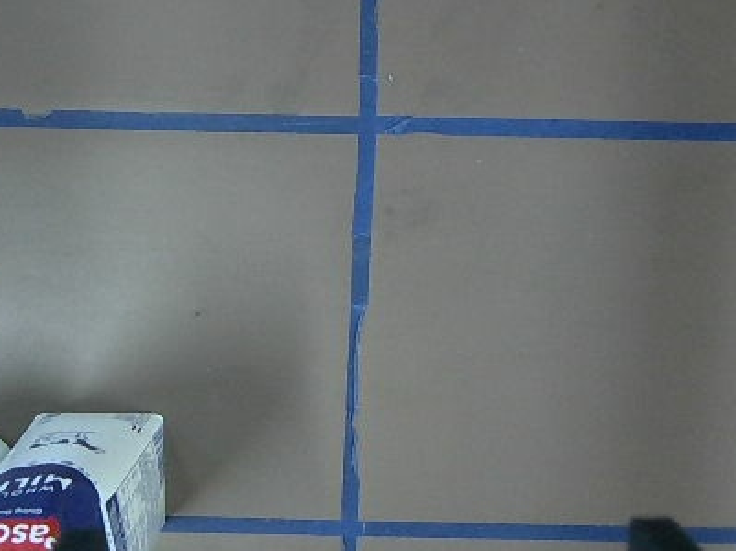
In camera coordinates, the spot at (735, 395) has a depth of 51.6 cm.
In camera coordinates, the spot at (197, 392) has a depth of 49.2 cm.
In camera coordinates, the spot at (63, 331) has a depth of 47.9 cm.
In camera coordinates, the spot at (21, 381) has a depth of 48.3 cm.
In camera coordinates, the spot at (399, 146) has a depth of 47.0 cm.
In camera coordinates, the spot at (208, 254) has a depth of 47.5 cm.
